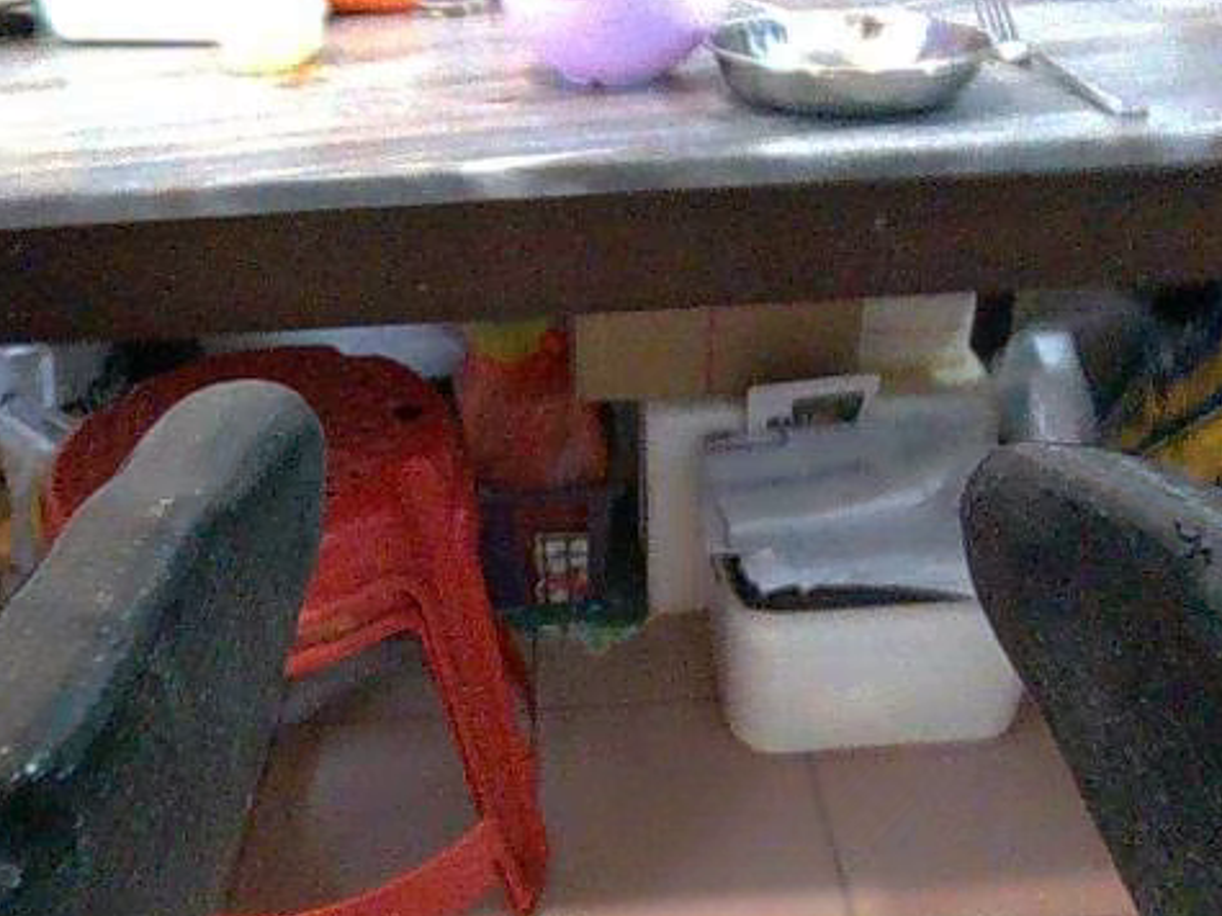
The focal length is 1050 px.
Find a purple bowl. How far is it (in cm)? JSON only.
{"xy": [613, 9], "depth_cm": 55.9}
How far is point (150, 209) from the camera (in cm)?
48.9
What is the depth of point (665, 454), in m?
1.11
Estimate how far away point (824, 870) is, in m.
0.95
